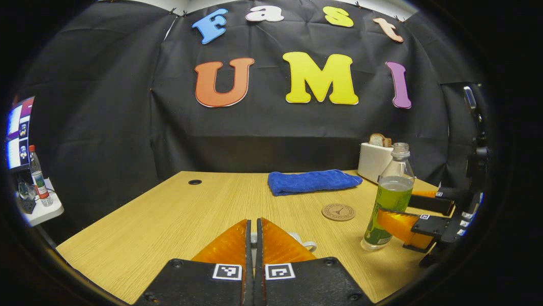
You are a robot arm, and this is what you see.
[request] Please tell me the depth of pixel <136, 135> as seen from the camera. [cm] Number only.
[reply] 59.8
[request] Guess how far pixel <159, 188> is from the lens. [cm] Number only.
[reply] 47.6
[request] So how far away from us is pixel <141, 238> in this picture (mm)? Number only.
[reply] 198
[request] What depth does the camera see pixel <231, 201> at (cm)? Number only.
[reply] 43.6
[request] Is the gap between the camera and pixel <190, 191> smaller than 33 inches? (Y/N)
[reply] Y
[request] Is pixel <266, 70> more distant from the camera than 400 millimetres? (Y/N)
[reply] Y
